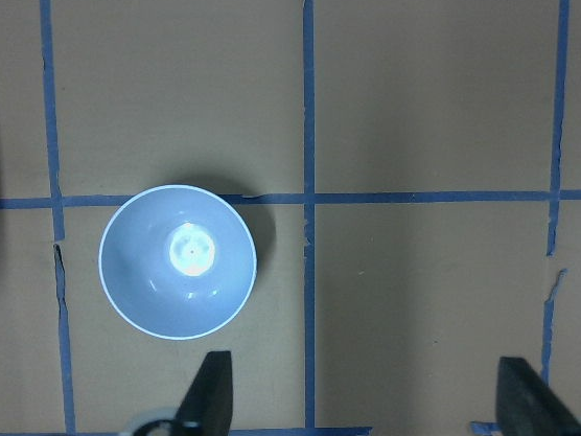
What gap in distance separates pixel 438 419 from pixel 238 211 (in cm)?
29.5

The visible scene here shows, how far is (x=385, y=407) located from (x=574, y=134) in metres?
0.330

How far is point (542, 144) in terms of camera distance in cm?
46.0

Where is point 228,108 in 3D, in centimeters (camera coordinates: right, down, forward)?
(-5.9, -10.4, 46.3)

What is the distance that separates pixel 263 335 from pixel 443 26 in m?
0.346

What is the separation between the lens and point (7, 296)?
1.602ft

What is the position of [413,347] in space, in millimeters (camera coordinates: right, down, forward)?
(124, 131, 486)

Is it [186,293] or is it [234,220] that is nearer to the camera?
[234,220]

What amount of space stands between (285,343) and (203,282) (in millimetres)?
103

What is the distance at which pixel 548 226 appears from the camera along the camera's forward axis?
1.539 feet

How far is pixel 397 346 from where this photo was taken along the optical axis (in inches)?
19.16

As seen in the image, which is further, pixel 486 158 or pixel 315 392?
pixel 315 392

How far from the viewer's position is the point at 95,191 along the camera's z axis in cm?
47.5

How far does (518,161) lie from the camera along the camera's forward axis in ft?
1.517

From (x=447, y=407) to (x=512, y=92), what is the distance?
0.321m

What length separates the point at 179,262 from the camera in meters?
0.474

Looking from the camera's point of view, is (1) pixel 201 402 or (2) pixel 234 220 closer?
(1) pixel 201 402

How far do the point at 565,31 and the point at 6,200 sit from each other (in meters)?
0.558

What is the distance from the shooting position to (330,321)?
0.485 m

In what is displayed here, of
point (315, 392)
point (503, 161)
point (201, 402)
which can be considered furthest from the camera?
point (315, 392)

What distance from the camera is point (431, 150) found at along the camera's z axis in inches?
18.22

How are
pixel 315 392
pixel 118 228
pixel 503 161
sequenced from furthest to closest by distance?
1. pixel 315 392
2. pixel 503 161
3. pixel 118 228

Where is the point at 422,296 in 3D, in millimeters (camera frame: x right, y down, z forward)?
(132, 78, 480)
